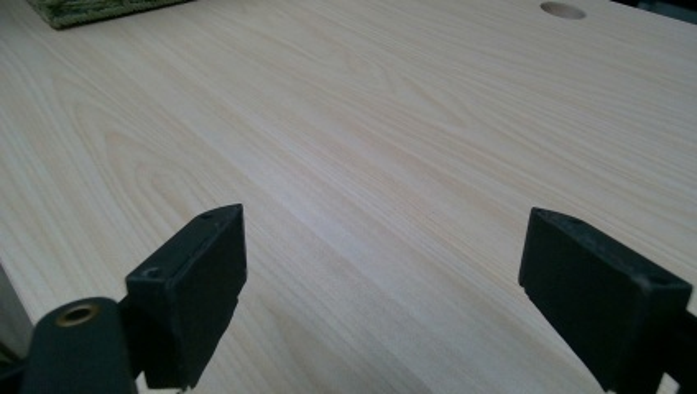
Q1. Find which of pixel (x=69, y=235) and pixel (x=120, y=28) lies farther from the camera.
A1. Pixel (x=120, y=28)

Q2. How far away from the viewer does pixel (x=380, y=160) sit?
A2. 213 millimeters

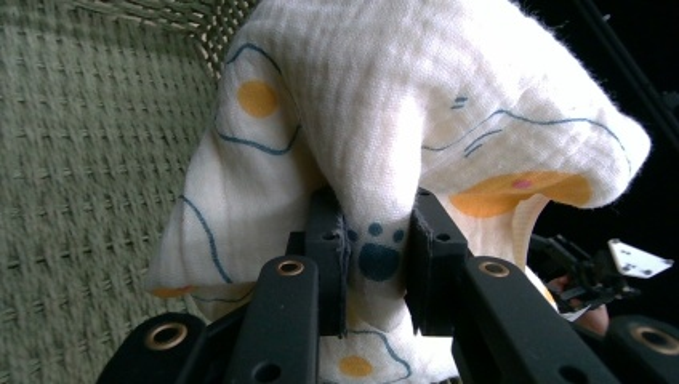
Q3. Find which of the cloth at pixel (x=449, y=103) and the basket floor at pixel (x=80, y=160) lies farther from the camera.
A3. The basket floor

Q4. How far away from the viewer does pixel (x=127, y=212) sit?
A4. 211 millimeters

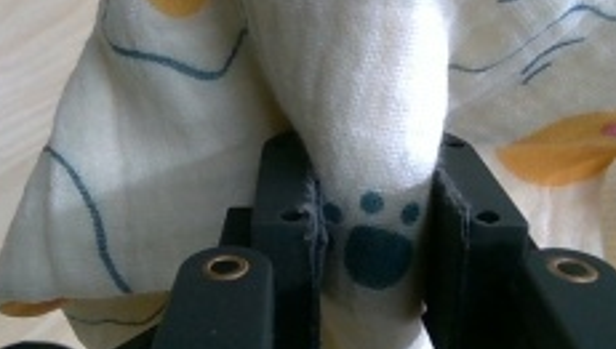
Q5. Find which of pixel (x=212, y=166) and the cloth at pixel (x=374, y=62) lies farther from the camera.
A5. Pixel (x=212, y=166)

Q6. How far away from the viewer does pixel (x=369, y=99) sit?
A6. 84 millimeters

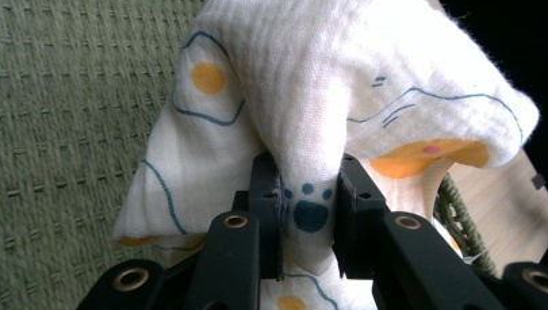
Q7. Find which of pixel (x=64, y=171) and the fabric at pixel (x=309, y=198) lies farther from the camera.
A7. Pixel (x=64, y=171)

Q8. How far away from the viewer does pixel (x=180, y=107) sit?
A8. 97 millimeters

